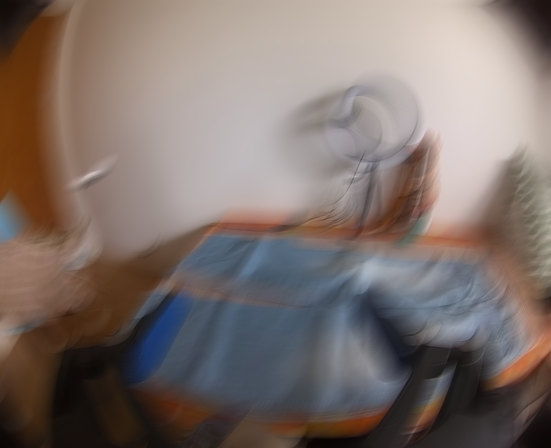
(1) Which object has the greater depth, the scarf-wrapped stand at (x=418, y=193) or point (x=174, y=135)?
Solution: point (x=174, y=135)
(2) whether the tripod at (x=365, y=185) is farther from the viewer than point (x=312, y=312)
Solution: yes
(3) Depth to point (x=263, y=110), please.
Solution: ~24 inches
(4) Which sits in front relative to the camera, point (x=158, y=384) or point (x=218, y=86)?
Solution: point (x=158, y=384)
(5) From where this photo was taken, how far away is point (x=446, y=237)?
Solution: ~24 inches
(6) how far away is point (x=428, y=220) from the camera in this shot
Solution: ~26 inches
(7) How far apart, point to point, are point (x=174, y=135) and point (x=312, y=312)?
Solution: ~30 inches
